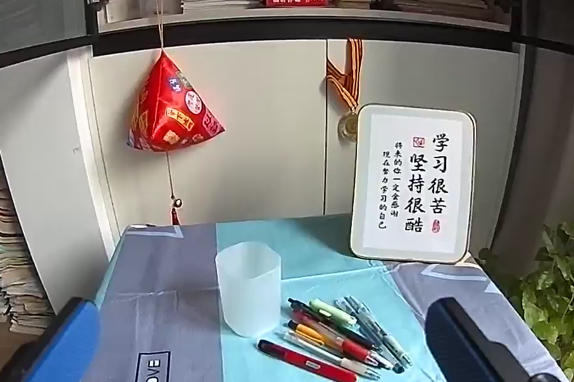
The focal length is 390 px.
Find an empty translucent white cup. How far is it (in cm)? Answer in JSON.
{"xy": [249, 288], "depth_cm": 42.1}
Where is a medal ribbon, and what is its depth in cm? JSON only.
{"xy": [347, 81], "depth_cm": 81.8}
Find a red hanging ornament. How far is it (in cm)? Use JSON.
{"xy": [174, 110], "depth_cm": 70.3}
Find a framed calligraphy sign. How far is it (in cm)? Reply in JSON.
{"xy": [415, 183], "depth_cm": 57.6}
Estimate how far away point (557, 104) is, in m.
0.778
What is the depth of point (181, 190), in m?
0.908
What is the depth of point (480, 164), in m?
0.940
